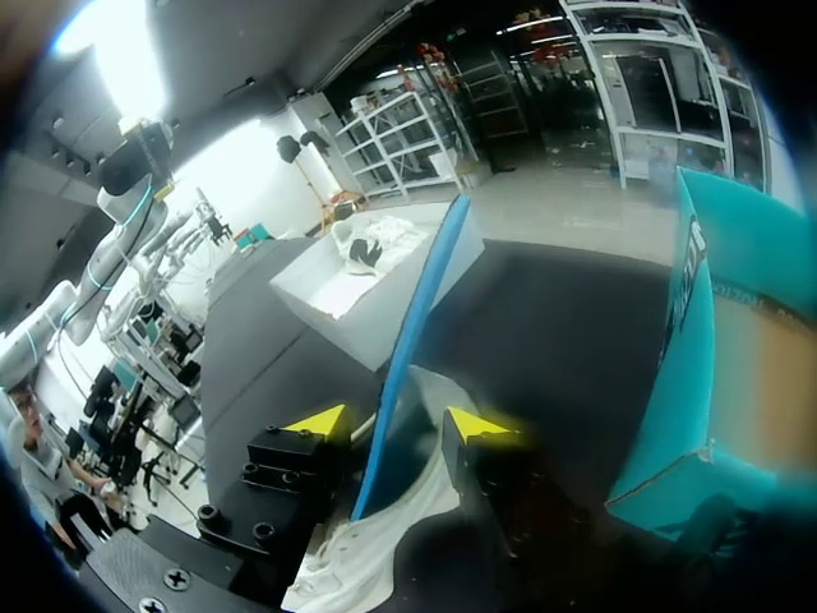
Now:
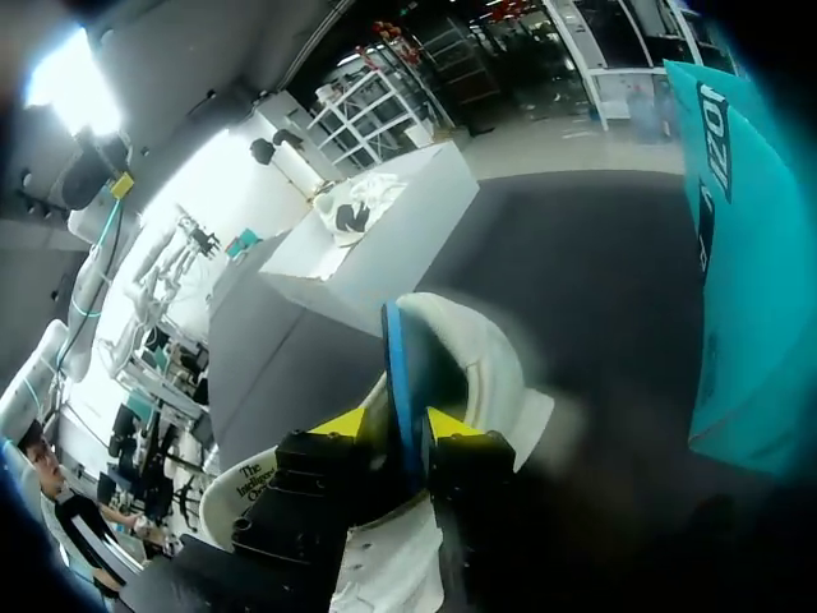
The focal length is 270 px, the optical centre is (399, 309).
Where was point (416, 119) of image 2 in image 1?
[442, 147]
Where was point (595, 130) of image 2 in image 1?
[613, 187]
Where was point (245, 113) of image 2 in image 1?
[279, 106]
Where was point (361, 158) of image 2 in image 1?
[382, 174]
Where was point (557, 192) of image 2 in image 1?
[551, 267]
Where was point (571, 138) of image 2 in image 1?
[588, 190]
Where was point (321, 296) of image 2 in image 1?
[328, 328]
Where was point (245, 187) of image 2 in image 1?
[265, 180]
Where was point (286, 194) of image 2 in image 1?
[303, 196]
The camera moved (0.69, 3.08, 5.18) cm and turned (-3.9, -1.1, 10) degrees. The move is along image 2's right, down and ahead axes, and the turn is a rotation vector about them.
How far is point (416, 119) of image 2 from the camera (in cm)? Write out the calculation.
Match in image 1: (442, 147)
Lens distortion: too large to triangulate
Depth by eye ≈ 265.6 cm
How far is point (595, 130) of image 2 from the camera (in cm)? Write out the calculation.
Match in image 1: (613, 187)
Lens distortion: too large to triangulate
Depth by eye ≈ 159.7 cm
